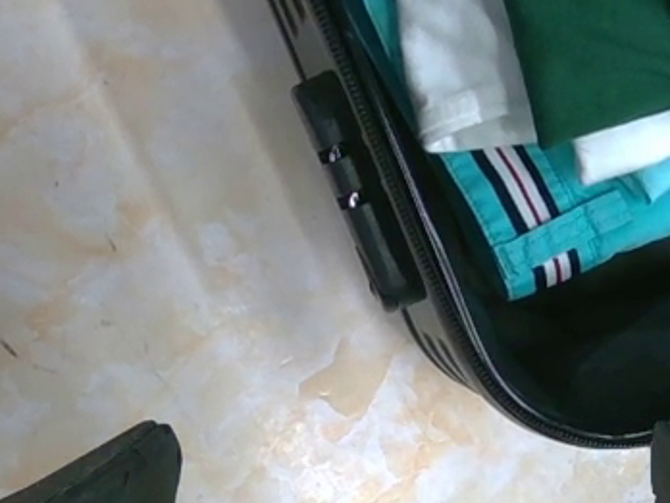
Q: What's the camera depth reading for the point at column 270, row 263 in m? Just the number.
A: 0.350
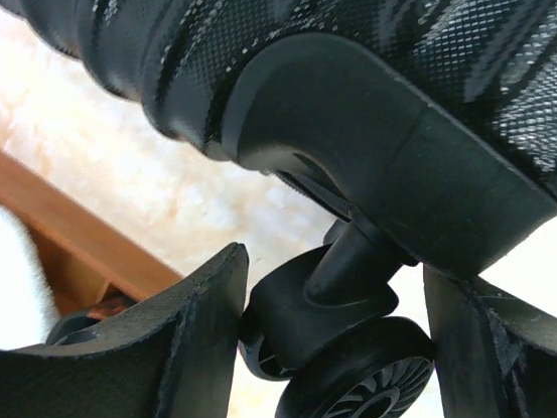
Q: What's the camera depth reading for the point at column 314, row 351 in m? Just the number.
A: 0.114
